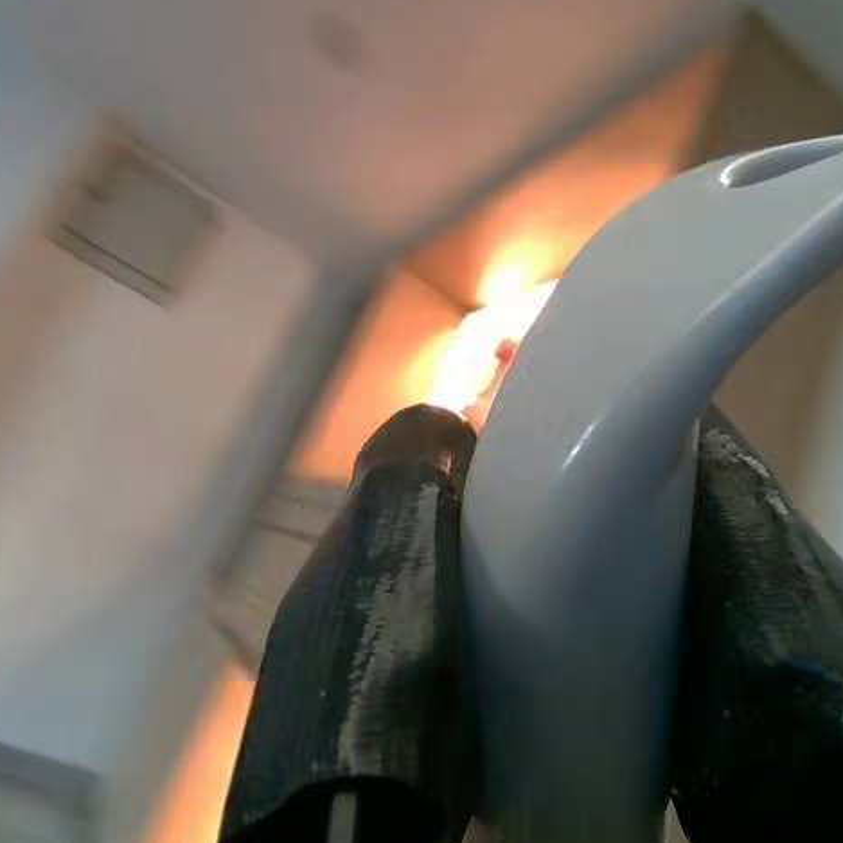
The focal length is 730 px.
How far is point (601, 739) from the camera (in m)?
0.063
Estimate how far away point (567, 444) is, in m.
0.060
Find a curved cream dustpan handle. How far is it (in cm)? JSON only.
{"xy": [581, 486], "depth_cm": 5.8}
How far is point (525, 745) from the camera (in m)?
0.063
